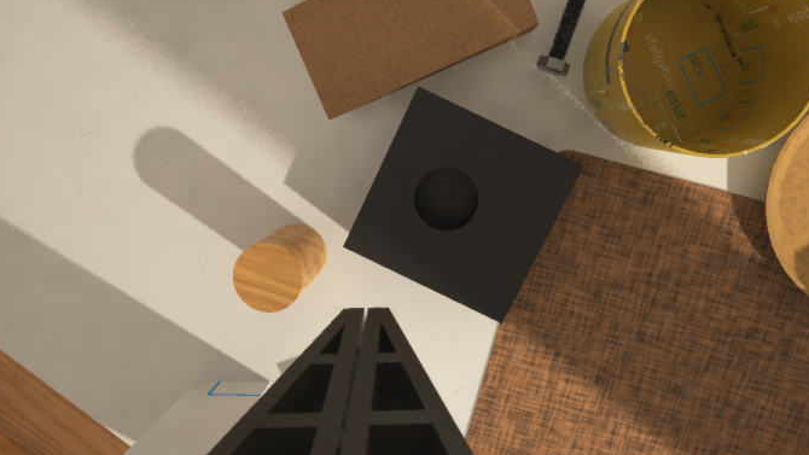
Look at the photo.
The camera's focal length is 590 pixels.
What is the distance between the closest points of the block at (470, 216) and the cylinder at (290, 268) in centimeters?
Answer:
1.8
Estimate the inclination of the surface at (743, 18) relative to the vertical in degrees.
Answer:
0
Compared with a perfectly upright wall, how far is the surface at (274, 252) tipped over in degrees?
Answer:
89
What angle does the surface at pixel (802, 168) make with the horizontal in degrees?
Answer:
0
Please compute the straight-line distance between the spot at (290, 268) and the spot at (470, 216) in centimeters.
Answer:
10.2
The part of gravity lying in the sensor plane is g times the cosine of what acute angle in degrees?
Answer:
78
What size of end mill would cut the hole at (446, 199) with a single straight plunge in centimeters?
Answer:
3.5
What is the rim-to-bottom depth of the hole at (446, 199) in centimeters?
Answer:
2.3
